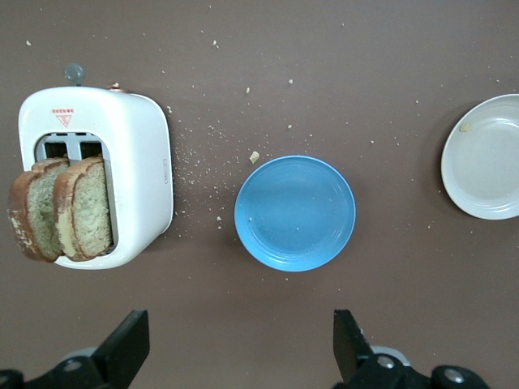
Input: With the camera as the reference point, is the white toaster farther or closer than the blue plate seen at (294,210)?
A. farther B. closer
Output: B. closer
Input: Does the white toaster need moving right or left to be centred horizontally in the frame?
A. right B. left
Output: A. right
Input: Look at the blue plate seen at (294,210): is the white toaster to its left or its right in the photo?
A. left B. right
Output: A. left
